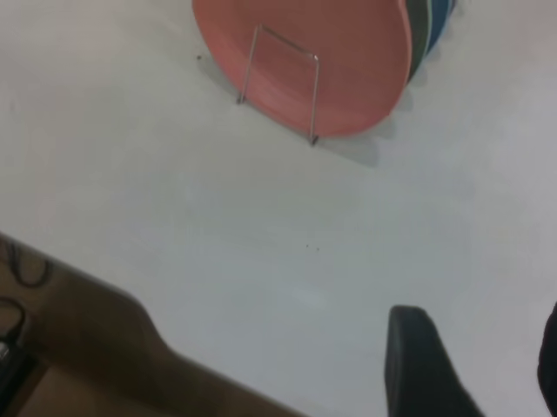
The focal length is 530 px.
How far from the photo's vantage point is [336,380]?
1.333 feet

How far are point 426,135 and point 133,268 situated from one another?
301mm

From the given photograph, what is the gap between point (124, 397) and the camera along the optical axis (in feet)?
3.674

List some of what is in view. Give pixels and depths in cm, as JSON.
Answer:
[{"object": "plate rack", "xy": [314, 95], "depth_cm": 47.8}]

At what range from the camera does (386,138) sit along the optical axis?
511mm

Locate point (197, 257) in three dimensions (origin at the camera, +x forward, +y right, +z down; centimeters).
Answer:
(44.1, -6.4, 3.7)

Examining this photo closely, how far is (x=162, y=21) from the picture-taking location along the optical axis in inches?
21.78

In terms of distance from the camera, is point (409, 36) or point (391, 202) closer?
point (409, 36)

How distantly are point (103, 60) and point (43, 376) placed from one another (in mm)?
849

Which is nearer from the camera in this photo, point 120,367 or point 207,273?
point 207,273

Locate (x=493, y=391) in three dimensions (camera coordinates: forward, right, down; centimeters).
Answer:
(41.2, 16.9, 13.8)

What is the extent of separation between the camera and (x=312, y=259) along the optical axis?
44.9 centimetres

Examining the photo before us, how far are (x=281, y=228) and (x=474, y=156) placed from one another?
20.3 cm

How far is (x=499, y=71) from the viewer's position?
561 millimetres

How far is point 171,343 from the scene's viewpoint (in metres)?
0.408

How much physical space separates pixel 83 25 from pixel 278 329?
366mm

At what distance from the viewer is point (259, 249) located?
44.9 centimetres

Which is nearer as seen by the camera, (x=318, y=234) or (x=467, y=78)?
(x=318, y=234)
